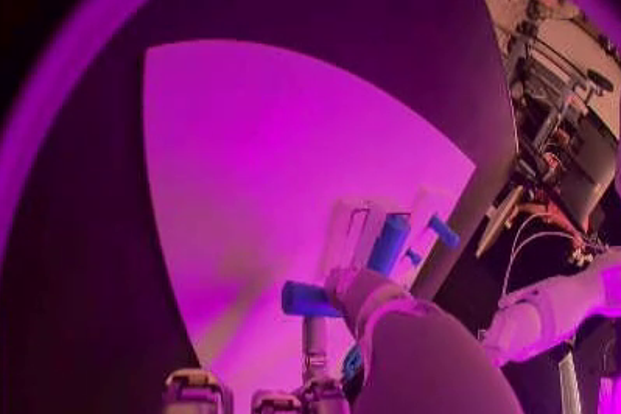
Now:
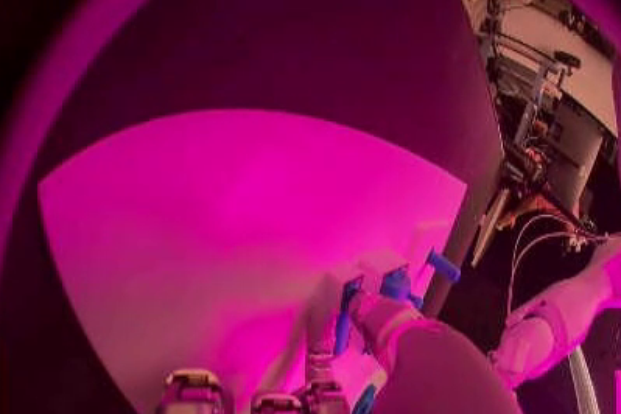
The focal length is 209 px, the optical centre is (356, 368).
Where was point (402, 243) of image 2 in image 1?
[406, 197]
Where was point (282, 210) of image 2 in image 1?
[311, 135]
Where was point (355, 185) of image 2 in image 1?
[371, 133]
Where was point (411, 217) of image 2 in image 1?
[417, 176]
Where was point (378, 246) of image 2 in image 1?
[385, 193]
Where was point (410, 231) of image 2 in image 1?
[414, 188]
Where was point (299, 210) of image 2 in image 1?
[324, 139]
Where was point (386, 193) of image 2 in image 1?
[396, 147]
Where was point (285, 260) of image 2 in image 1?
[307, 177]
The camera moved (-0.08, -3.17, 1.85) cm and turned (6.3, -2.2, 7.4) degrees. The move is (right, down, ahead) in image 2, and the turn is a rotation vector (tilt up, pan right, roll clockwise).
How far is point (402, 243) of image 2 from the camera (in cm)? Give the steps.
Match in image 1: (406, 197)
Lens distortion: too large to triangulate
Depth by eye: about 17.4 cm
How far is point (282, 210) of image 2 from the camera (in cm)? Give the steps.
Match in image 1: (311, 135)
Lens distortion: too large to triangulate
Depth by eye: about 7.5 cm
